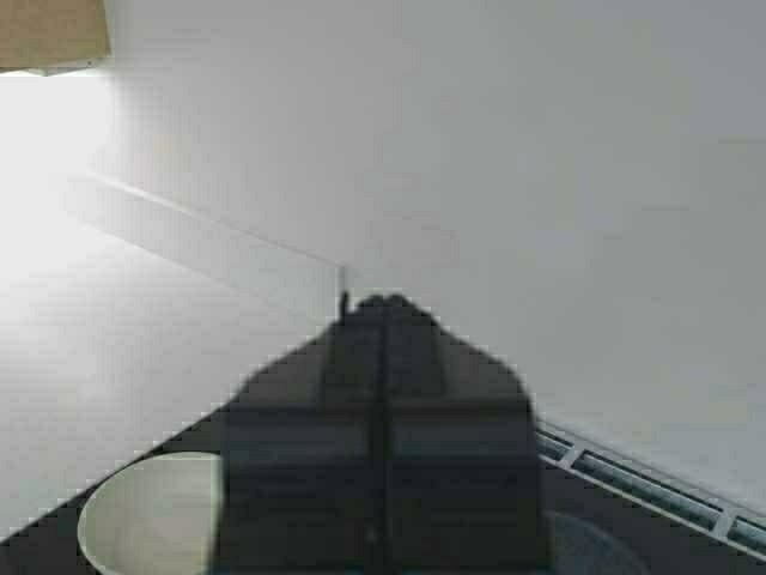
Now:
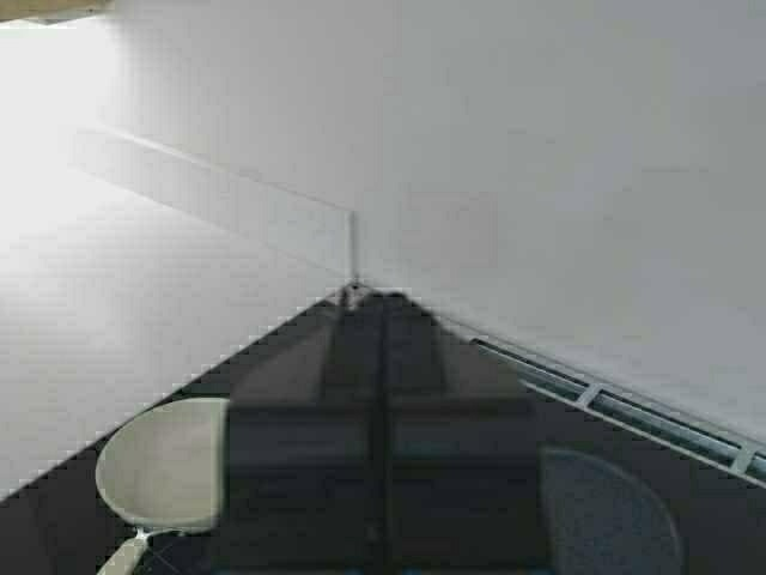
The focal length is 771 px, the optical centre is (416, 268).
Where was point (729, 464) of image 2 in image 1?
[702, 522]
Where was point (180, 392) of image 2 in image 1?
[160, 449]
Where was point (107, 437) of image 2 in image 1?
[86, 495]
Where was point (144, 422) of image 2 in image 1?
[125, 478]
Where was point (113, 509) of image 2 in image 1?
[94, 567]
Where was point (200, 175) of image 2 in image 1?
[189, 225]
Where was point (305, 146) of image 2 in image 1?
[293, 201]
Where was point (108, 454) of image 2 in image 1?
[88, 511]
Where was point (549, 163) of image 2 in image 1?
[529, 225]
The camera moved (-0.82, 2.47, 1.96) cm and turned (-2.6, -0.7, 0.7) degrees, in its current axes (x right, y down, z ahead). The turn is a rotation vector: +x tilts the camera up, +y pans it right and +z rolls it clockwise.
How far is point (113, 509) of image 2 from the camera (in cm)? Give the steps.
In image 1: (94, 567)
Lens distortion: small
With the camera's turn undone = (94, 567) rotated by (2.6, 0.7, -0.7) degrees = (114, 530)
Parallax in y = 530 - 509 = 21 px
Pixels from centre = 530 - 268 = 262 px
Depth = (focal length · move down - pixels from centre · move ahead) / parallax = (771 · 2.47 - 262 · 1.96) / 21 = (1904.37 - 513.52) / 21 = 1390.85 / 21 = 66.2 cm
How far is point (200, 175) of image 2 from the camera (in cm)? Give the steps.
In image 1: (189, 225)
Lens distortion: small
With the camera's turn undone = (189, 225) rotated by (2.6, 0.7, -0.7) degrees = (198, 193)
Parallax in y = 193 - 175 = 18 px
Pixels from centre = 193 - 268 = -75 px
Depth = (focal length · move down - pixels from centre · move ahead) / parallax = (771 · 2.47 - (-75) · 1.96) / 18 = (1904.37 - (-147)) / 18 = 2051.37 / 18 = 114.0 cm
